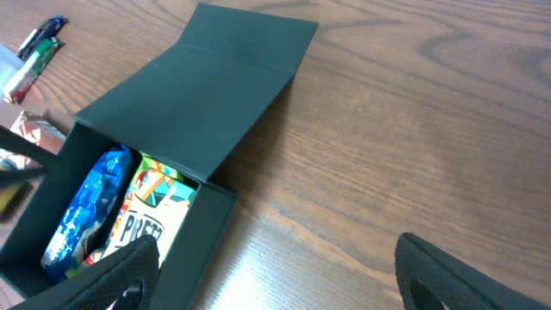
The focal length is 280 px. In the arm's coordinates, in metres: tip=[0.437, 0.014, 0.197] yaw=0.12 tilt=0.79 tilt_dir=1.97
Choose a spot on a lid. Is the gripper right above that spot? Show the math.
Lid: pixel (181, 112)
Going straight down, the gripper lands at: (328, 250)
Offset right in the image ≈ -0.150 m
Offset up in the image ≈ 0.147 m
Image right, in the arm's axes = (cos(yaw), sin(yaw)) = (cos(0.12), sin(0.12)) = (0.993, 0.120)
Image up, in the arm's axes = (-sin(yaw), cos(yaw)) = (-0.120, 0.993)
Move = offset right × image right + offset up × image up = -0.150 × (0.993, 0.120) + 0.147 × (-0.120, 0.993) = (-0.167, 0.128) m
Goal = tip + move = (0.437, 0.014) + (-0.167, 0.128) = (0.270, 0.142) m
Length of the move = √((-0.167)² + 0.128²) = 0.210 m
Lined up (within 0.02 m)? 0.210 ≥ 0.02, so no
